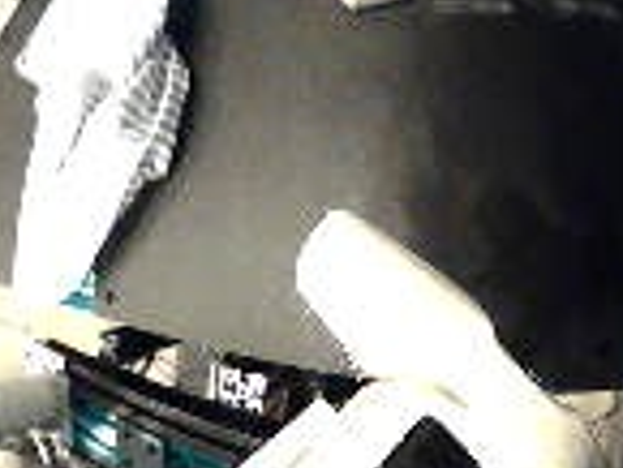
Estimate the distance between the camera and the surface at x=70, y=70.
0.198 m.
Measure how far the surface at x=70, y=70 and the surface at x=457, y=92 are from each other.
0.280 m.
Depth estimate for the surface at x=229, y=255, please.
0.224 m.
What depth would a depth sensor at the camera report for the surface at x=15, y=199?
0.347 m.
Answer this for the image: the surface at x=182, y=75 closer to the camera than the surface at x=474, y=191?
No.
Find the depth of the surface at x=427, y=242.
0.184 m.
How far is the surface at x=427, y=242 to the surface at x=15, y=199?
0.523 m.
Roughly how far is the surface at x=229, y=255 from the surface at x=474, y=191 in the actual scene?
0.157 m.
